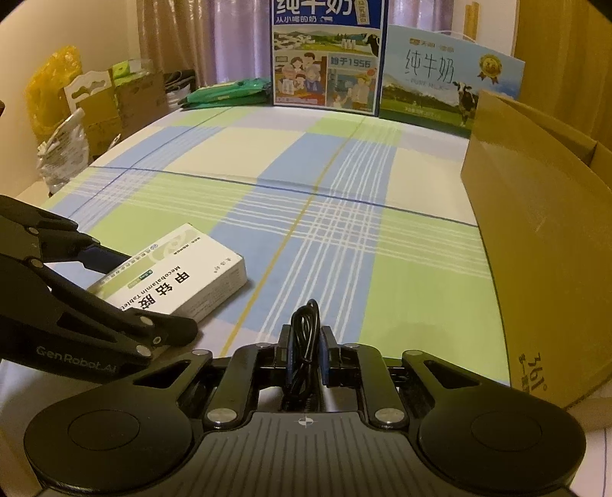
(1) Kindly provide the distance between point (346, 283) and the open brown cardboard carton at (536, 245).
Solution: 13.9 centimeters
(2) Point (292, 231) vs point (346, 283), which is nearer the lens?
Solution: Point (346, 283)
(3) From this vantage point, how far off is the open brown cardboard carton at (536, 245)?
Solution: 14.1 centimeters
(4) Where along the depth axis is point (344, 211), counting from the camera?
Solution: 27.2 centimeters
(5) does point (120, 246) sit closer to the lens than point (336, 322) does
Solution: Nope
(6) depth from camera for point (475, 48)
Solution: 33.1 centimeters
